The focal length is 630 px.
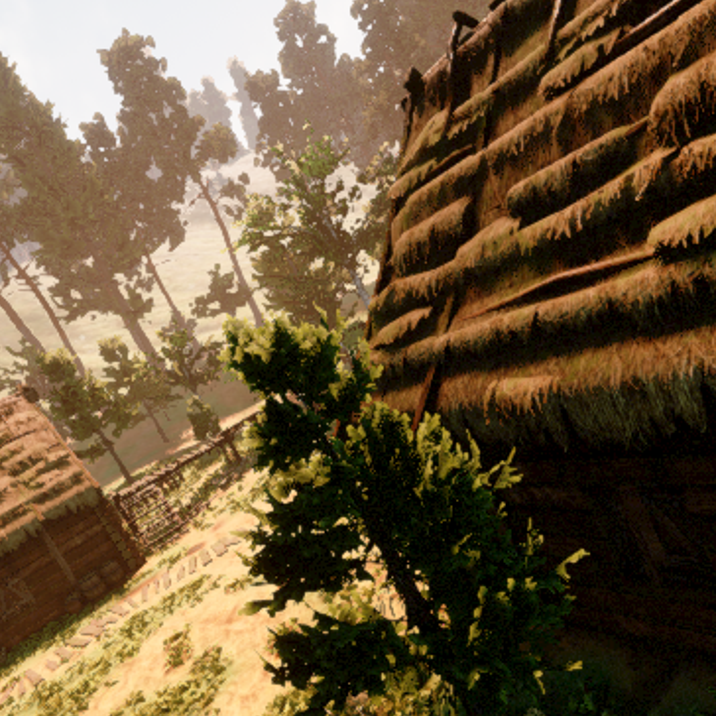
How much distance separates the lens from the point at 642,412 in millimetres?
5742

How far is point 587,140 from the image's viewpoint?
7414 millimetres

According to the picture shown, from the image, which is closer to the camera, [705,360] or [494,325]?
[705,360]

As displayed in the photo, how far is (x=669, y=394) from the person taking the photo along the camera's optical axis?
5474mm

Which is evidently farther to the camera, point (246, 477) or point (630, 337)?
point (246, 477)

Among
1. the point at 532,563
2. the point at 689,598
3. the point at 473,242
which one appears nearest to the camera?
the point at 532,563

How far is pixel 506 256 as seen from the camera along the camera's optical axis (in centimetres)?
782

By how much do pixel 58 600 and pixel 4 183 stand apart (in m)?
55.3

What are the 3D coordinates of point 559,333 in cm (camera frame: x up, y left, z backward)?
(21, -205, -676)

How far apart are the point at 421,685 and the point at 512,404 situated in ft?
16.9

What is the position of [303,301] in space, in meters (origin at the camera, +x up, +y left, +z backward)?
(3.28, 3.50, -39.62)

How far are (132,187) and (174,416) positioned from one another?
77.5 ft

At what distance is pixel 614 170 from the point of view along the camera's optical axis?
274 inches

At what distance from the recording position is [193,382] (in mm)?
39604

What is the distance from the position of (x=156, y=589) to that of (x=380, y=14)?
57.9 m

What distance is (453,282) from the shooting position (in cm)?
862

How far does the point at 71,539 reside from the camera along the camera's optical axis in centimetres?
2091

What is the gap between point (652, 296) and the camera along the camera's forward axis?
18.8ft

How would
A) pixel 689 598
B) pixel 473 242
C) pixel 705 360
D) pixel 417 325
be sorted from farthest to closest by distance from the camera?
pixel 417 325, pixel 473 242, pixel 689 598, pixel 705 360

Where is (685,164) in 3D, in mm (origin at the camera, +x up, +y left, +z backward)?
(1653, -2848, -6033)

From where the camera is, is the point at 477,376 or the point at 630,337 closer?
the point at 630,337

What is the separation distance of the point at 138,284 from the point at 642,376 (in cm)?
6454

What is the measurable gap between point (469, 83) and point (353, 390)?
607 centimetres
